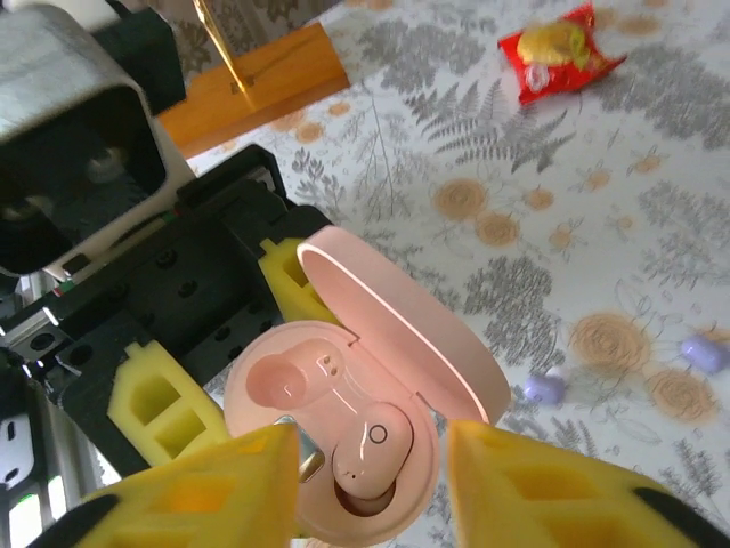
[request] To pass between the lilac earbud at (705, 354) and the pink earbud at (371, 453) without going around either, which side of the lilac earbud at (705, 354) should the fingers skim past, left or right?
[reply] Left
[request] Which piece, right or left, would the pink earbud at (371, 453) land in if the picture were sliced top to bottom at a point between the pink earbud at (371, 453) and the lilac earbud at (705, 354)?
[reply] Left
